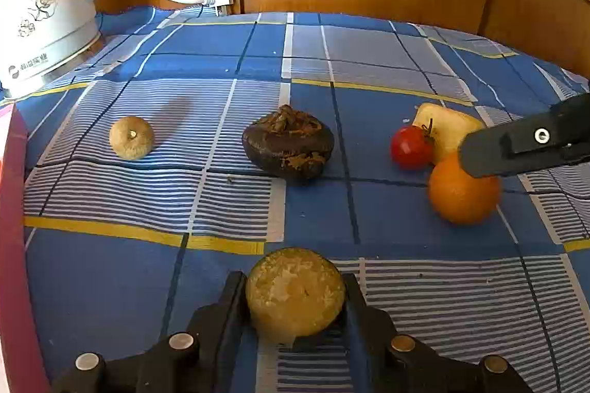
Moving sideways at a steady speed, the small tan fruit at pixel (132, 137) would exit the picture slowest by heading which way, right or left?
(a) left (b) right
(b)
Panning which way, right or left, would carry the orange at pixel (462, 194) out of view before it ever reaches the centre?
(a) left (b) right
(a)
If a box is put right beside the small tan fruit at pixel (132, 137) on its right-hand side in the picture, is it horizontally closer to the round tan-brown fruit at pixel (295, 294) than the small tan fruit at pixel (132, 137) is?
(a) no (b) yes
(b)
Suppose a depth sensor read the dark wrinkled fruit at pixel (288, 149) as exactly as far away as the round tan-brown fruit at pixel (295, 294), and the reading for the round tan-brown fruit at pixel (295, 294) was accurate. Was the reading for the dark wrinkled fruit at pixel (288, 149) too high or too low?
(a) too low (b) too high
(a)
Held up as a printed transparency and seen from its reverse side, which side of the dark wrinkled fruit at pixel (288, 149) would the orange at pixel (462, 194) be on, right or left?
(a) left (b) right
(a)
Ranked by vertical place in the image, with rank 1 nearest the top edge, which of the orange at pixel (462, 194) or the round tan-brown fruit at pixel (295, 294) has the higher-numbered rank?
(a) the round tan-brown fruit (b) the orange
(a)
